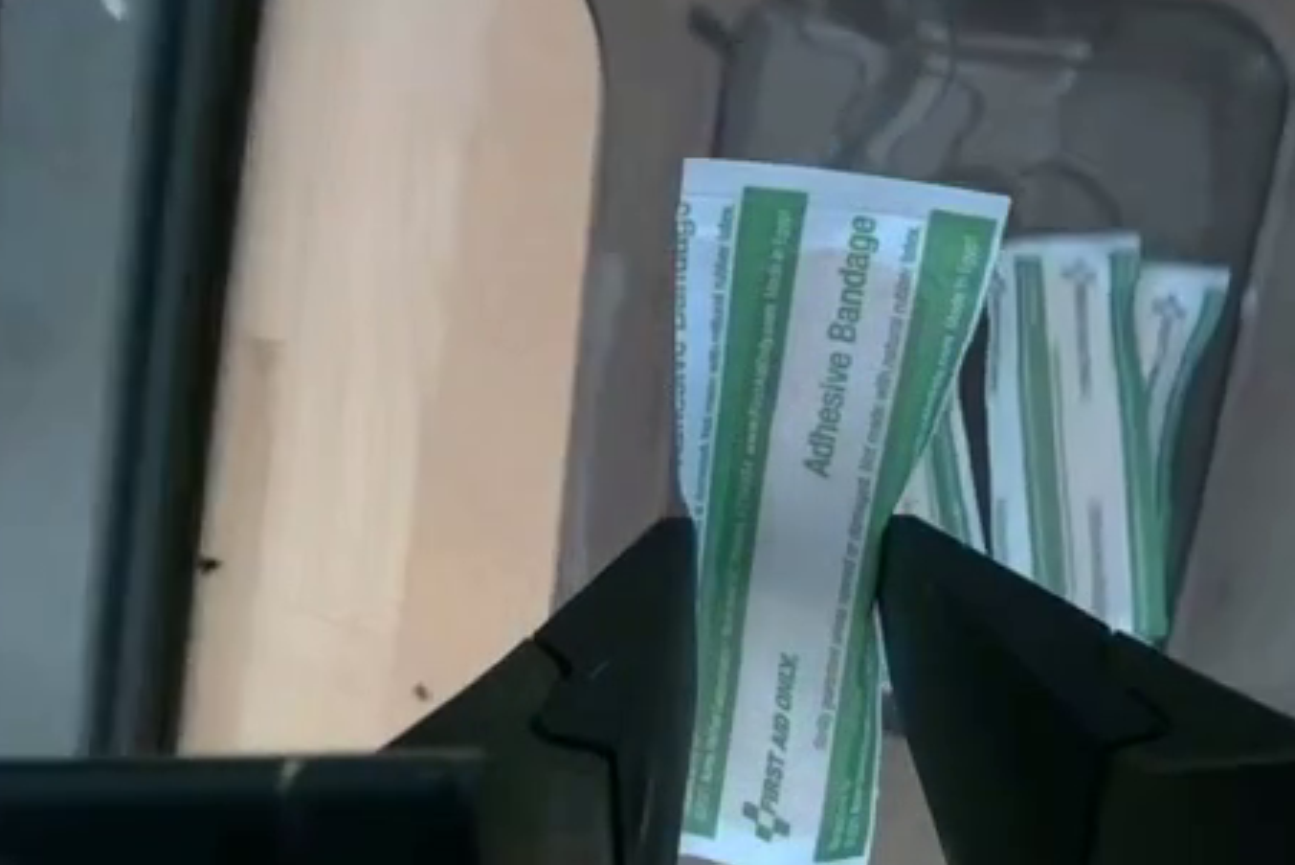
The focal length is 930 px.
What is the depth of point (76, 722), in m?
0.26
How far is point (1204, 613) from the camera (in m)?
0.20
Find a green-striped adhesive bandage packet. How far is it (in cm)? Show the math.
Location: (1072, 535)
Opposite edges: (987, 445), (1145, 433)
Apparent span = √((1145 - 987)² + (445 - 433)²) = 158 px
True span ≈ 3.1 cm
Distance from the camera = focal length × true span / apparent span = 930 × 3.1 / 158 = 18.2 cm
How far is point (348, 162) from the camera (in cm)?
23.6
